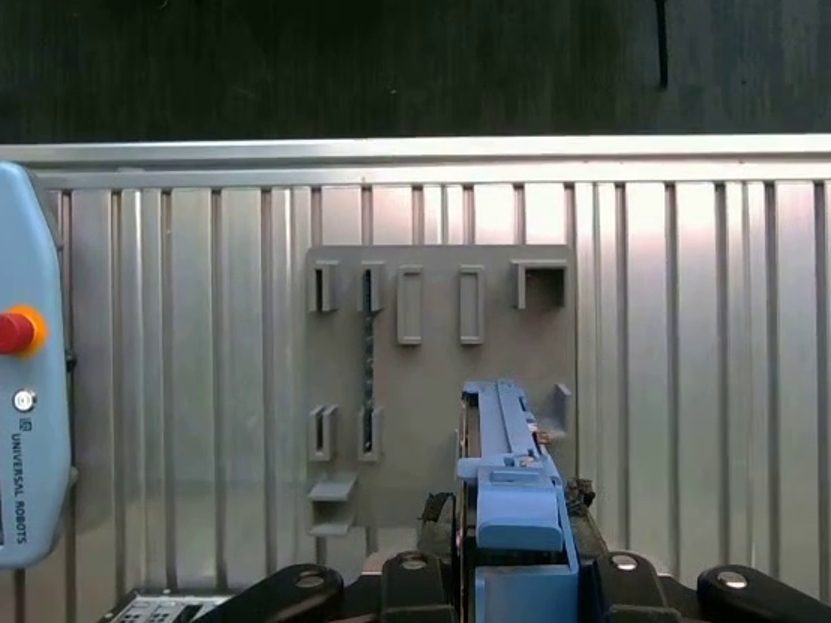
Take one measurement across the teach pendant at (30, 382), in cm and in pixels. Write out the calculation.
Real size ~ 28.0 cm
Opposite edges: (30, 176), (30, 565)
Size in pixels = 565 - 176 = 389 px
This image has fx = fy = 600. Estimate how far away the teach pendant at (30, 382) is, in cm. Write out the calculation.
Distance from the camera = focal length * real size / size in pixels = 600 * 28.0 / 389 = 43.2 cm
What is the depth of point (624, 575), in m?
0.107
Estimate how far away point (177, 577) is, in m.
0.462
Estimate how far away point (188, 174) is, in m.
0.462
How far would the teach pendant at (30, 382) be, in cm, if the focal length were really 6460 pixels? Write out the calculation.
Distance from the camera = focal length * real size / size in pixels = 6460 * 28.0 / 389 = 465.0 cm
